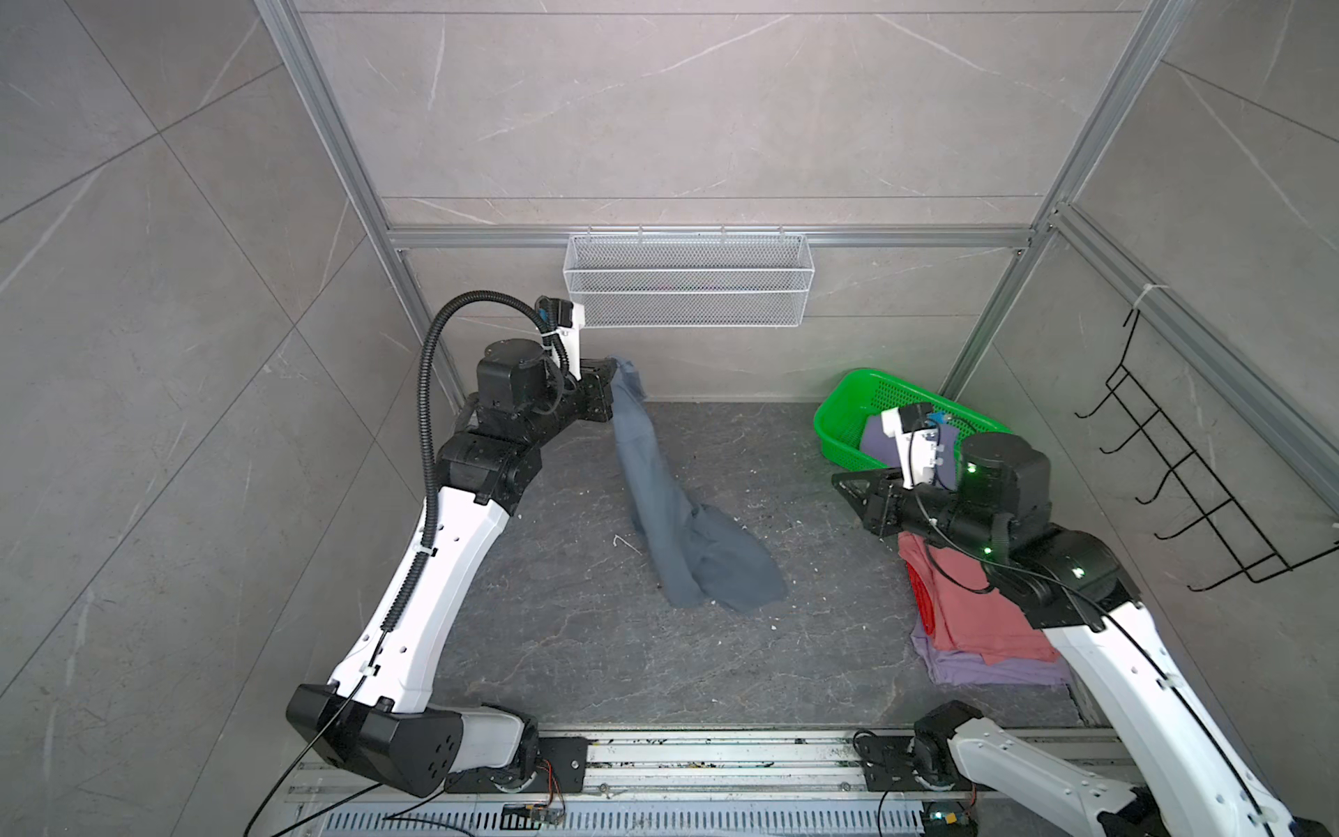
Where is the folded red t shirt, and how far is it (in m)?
(919, 584), 0.888 m
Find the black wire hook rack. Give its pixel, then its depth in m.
(1257, 558), 0.594 m
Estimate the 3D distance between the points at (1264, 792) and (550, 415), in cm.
66.1
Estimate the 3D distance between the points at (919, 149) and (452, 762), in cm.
104.5
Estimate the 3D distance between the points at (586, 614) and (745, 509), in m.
0.374
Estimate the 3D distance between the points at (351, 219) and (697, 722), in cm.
100.8
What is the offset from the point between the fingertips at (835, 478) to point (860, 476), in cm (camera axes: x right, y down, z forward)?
1.3, -0.6, -5.4
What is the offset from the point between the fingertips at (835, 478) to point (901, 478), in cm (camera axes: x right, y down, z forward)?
4.1, -0.7, -10.0
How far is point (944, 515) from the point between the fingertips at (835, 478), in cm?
14.8
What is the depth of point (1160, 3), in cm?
68.0
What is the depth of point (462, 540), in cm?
44.3
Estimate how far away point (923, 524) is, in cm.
53.3
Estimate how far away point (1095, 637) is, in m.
0.403
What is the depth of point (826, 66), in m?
0.737
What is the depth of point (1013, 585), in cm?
44.0
